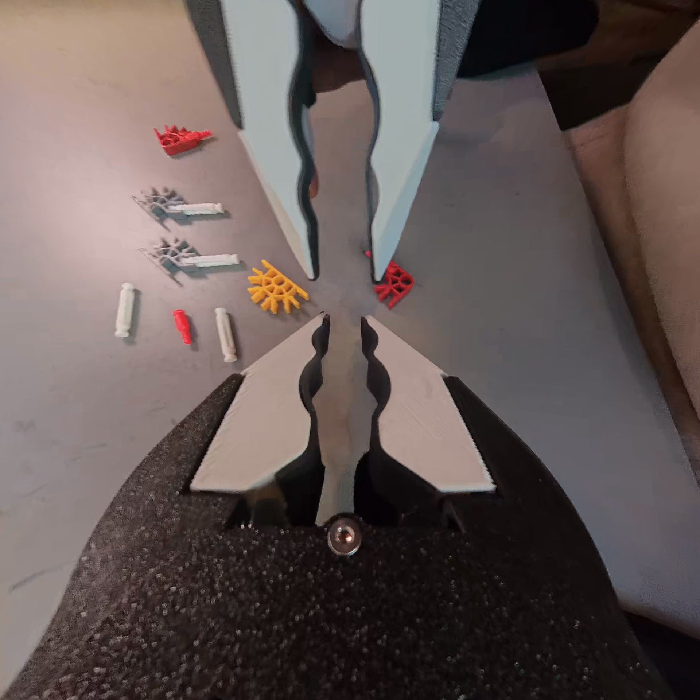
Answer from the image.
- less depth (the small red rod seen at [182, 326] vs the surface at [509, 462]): the surface at [509, 462]
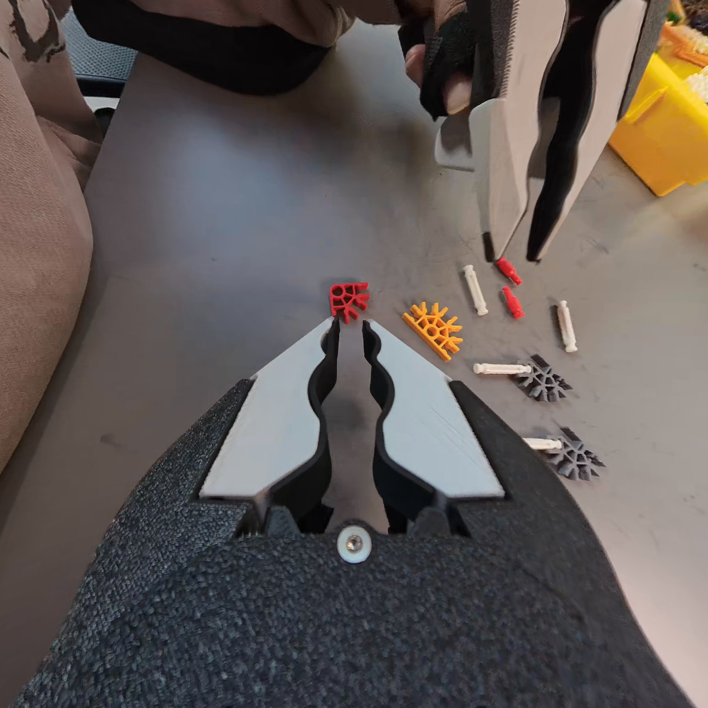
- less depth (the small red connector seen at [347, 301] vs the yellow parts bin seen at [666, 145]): the small red connector
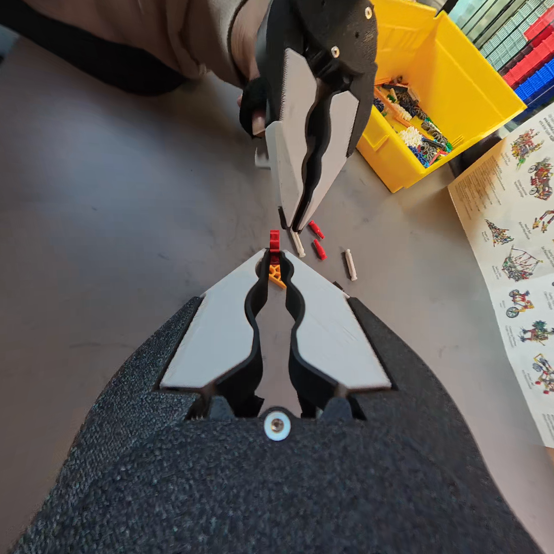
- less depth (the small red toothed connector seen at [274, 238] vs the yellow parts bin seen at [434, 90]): the small red toothed connector
